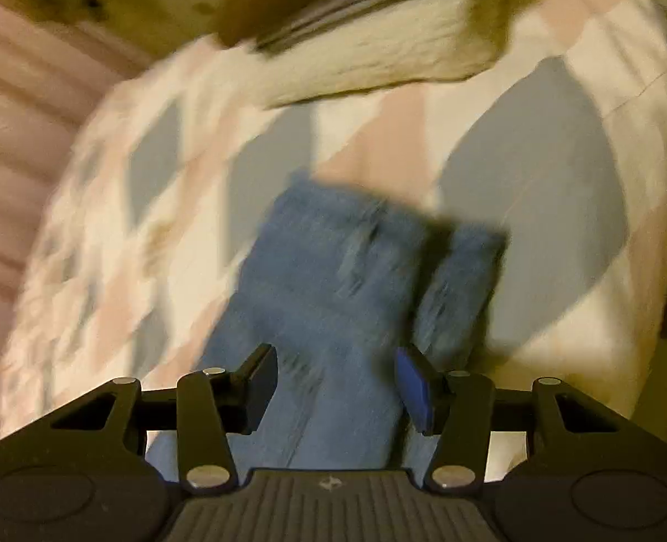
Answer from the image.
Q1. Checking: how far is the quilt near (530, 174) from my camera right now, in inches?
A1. 9.2 in

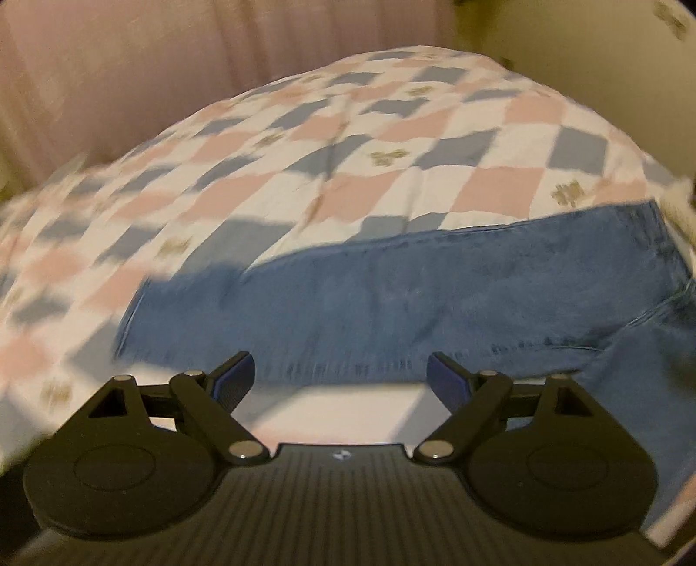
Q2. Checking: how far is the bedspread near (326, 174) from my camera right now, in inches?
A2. 22.1 in

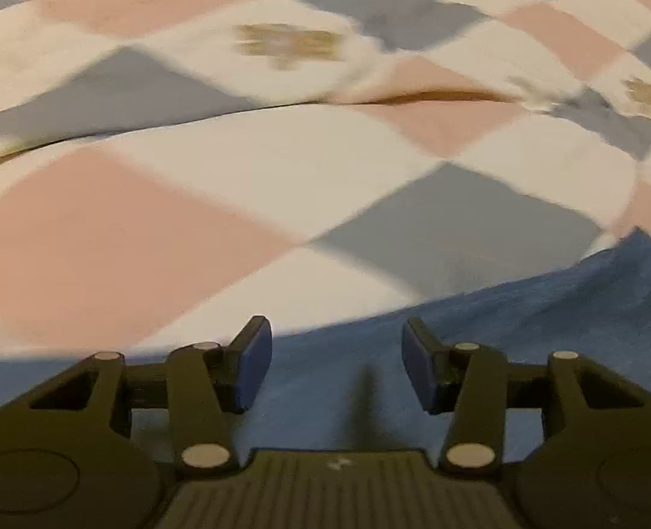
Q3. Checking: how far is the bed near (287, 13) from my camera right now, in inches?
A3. 12.3 in

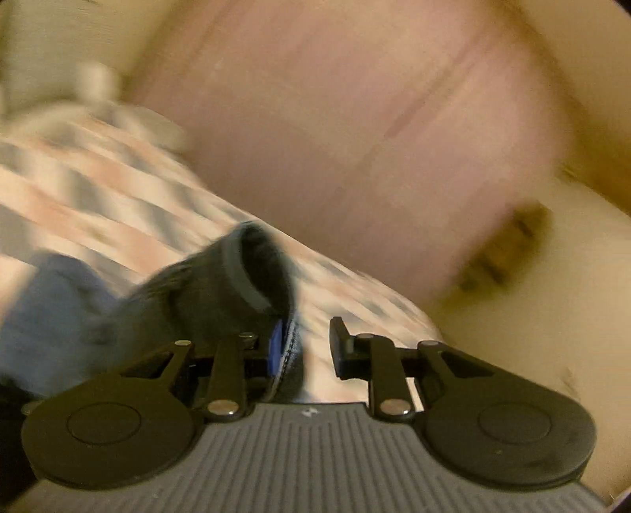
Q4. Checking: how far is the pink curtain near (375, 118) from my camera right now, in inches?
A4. 60.9 in

